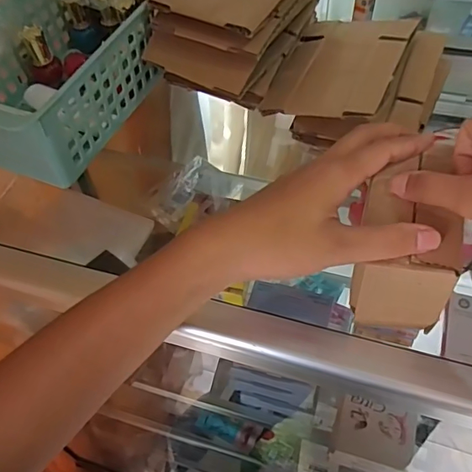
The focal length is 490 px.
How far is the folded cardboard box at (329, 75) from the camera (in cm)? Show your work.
Edge pixels: (259, 109), (418, 22)
Physical size ≈ 15.8 cm
Size in pixels = √((418 − 259)² + (109 − 22)²) = 181 px
Distance from the camera = focal length × physical size ÷ size in pixels = 490 × 15.8 ÷ 181 = 42.8 cm
